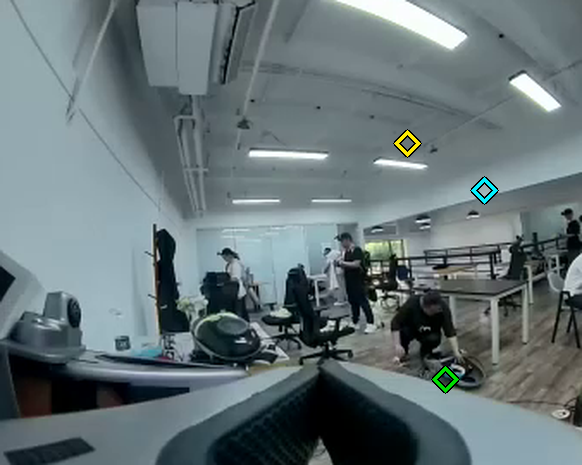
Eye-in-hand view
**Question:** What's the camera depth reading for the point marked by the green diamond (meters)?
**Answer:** 1.90 m

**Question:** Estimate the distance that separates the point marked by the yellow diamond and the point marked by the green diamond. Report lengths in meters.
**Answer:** 4.72 m

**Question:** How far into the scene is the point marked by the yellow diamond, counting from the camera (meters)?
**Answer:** 5.10 m

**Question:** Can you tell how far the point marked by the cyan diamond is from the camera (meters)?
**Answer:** 4.19 m

